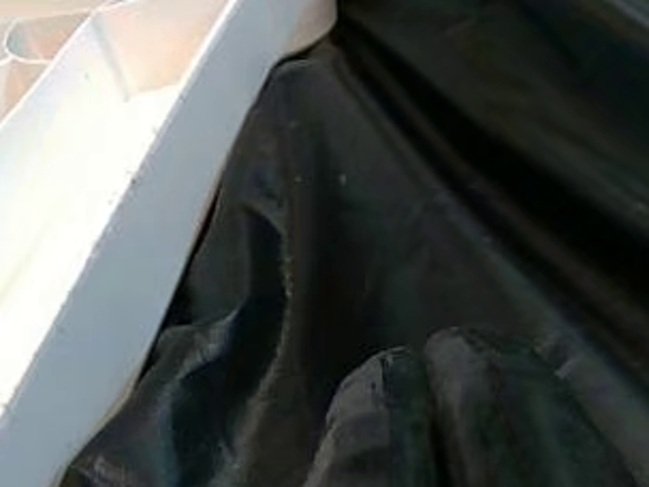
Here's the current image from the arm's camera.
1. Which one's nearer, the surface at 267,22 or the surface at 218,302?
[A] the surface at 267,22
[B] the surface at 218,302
B
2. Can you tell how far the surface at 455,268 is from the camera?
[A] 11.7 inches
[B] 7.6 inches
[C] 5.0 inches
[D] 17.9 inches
B
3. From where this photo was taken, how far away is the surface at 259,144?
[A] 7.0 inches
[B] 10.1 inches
B
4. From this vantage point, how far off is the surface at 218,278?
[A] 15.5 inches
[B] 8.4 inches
B
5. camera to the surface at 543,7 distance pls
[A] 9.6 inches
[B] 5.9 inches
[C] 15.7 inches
A
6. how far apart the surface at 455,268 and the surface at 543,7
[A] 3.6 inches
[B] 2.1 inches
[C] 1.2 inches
A
